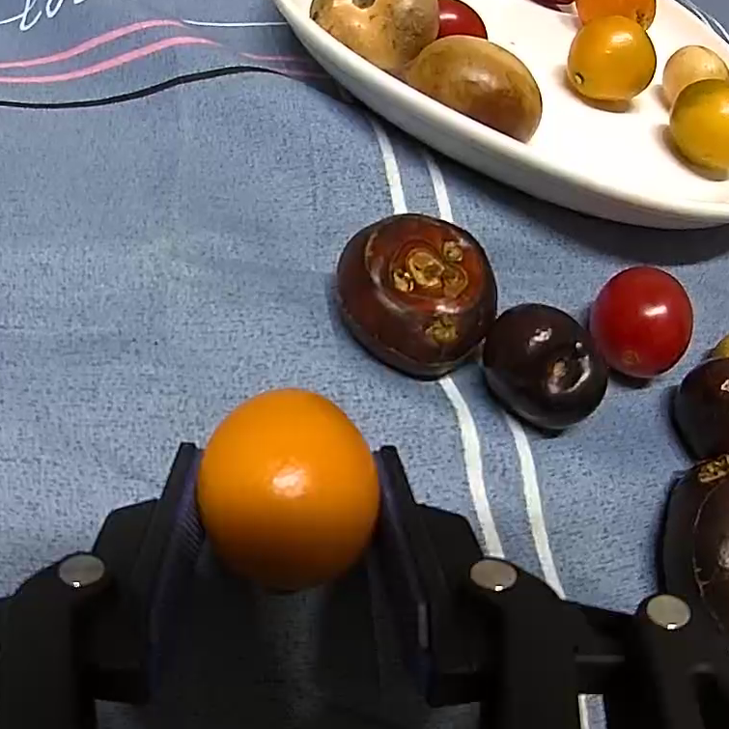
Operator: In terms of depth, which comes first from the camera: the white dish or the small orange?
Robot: small orange
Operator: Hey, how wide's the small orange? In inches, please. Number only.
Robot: 1.3
